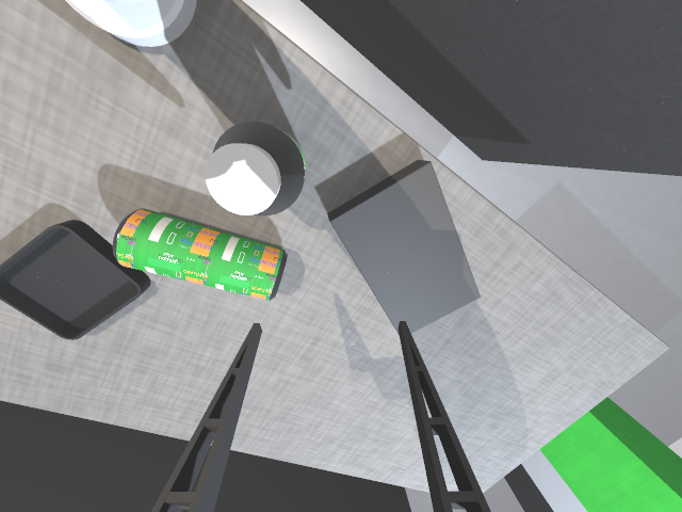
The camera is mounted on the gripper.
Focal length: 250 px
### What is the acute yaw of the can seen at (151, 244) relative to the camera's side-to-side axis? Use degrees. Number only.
21

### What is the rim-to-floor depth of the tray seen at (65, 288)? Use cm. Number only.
1.5

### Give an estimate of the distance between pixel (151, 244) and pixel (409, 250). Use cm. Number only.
22.9

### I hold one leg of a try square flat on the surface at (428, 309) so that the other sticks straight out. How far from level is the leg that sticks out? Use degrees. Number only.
90

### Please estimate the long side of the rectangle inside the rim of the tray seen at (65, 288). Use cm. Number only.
10.2

